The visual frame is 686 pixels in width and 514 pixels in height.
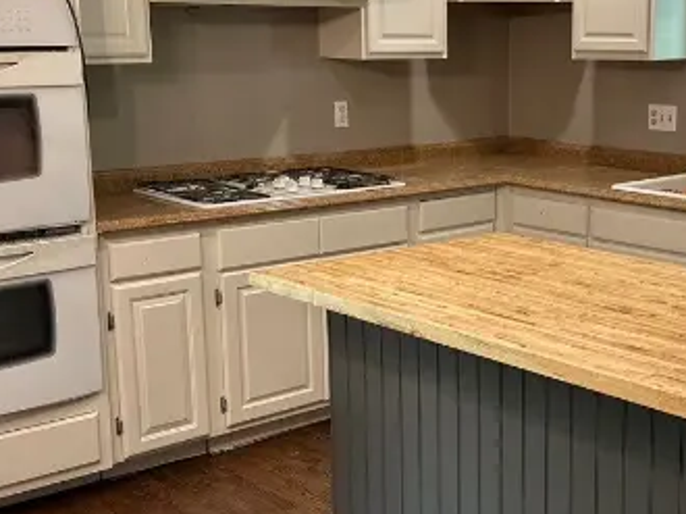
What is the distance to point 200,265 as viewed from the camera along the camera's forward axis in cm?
383

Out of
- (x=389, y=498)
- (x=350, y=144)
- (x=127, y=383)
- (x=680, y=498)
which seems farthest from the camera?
(x=350, y=144)

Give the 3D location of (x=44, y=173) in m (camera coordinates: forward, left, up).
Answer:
(3.43, 0.84, 0.23)

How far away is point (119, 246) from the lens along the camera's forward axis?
12.0ft

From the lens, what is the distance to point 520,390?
2421mm

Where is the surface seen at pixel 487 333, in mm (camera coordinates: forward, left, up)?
(2150, -273, -145)

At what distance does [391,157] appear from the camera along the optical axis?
194 inches

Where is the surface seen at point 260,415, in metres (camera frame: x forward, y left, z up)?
(4.08, 0.28, -0.55)

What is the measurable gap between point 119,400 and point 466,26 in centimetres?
233

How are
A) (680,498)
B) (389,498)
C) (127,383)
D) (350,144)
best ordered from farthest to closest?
1. (350,144)
2. (127,383)
3. (389,498)
4. (680,498)

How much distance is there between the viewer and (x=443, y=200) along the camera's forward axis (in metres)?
4.37

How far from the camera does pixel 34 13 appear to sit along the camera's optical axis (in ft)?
11.0

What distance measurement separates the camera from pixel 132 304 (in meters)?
3.72

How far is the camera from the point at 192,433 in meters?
3.93

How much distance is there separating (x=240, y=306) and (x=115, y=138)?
81 centimetres

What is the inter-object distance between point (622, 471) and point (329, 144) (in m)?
2.76

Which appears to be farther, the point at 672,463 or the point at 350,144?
the point at 350,144

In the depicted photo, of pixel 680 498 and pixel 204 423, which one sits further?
pixel 204 423

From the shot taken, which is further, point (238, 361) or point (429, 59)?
point (429, 59)

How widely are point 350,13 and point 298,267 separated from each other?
6.32 ft

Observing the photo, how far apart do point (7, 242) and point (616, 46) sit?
2354 millimetres

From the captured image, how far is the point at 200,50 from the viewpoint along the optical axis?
438 centimetres

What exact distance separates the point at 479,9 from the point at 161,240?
81.3 inches
